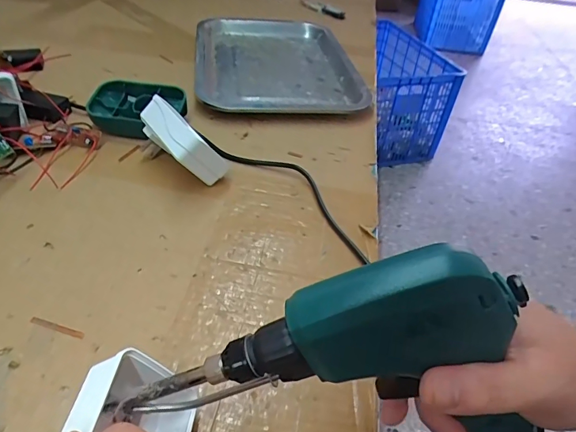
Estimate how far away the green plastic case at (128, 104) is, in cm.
43.2
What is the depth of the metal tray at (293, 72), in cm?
57.8
